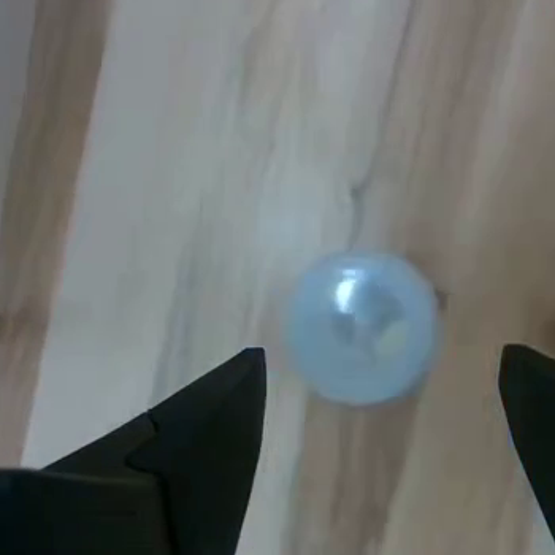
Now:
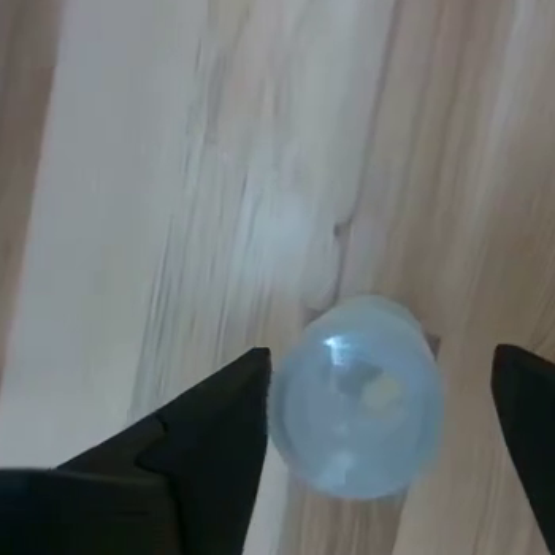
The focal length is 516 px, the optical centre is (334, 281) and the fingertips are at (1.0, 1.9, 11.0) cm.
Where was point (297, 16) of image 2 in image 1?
out of view
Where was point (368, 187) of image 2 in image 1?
[384, 154]
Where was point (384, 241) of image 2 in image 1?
[397, 203]
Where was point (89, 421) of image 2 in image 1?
[125, 366]
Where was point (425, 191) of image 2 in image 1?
[436, 158]
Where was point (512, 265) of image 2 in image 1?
[516, 228]
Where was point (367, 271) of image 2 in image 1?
[381, 230]
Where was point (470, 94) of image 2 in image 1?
[480, 72]
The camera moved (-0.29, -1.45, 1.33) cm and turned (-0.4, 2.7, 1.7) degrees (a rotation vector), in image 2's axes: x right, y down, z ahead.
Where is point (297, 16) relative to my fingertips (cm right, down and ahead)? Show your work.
Match in image 1: out of view, so can't triangulate
Estimated depth ~ 14.8 cm
Right of the camera = (x - centre x) * depth / focal length = (297 - 334) * 14.8 / 516 = -1.1 cm
Down from the camera = (y - centre y) * depth / focal length = (16 - 281) * 14.8 / 516 = -7.6 cm
Offset = (right, down, depth) - fingertips = (-1.1, -7.6, 14.8) - (1.0, 1.9, 11.0) = (-2.1, -9.5, 3.8) cm
If I closed now, would that point be between the fingertips? no
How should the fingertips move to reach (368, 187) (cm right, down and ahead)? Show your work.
Match in image 1: (384, 154)
Lens distortion: small
Without the rotation = (384, 154) rotated by (0.4, -2.7, -1.7) degrees = (356, 150)
Disparity in y = 150 - 187 = -37 px
Pixels from centre = 150 - 281 = -131 px
Depth = (focal length * move down - pixels from centre * move ahead) / disparity = (516 * (-1.45) - (-131) * 1.33) / (-37) = (-748.2 - (-174.23)) / (-37) = -573.97 / (-37) = 15.5 cm
Right of the camera = (x - centre x) * depth / focal length = (368 - 334) * 15.5 / 516 = 1.0 cm
Down from the camera = (y - centre y) * depth / focal length = (187 - 281) * 15.5 / 516 = -2.8 cm
Offset = (right, down, depth) - fingertips = (1.0, -2.8, 15.5) - (1.0, 1.9, 11.0) = (0.0, -4.7, 4.5) cm
If I closed now, would that point be between the fingertips? no
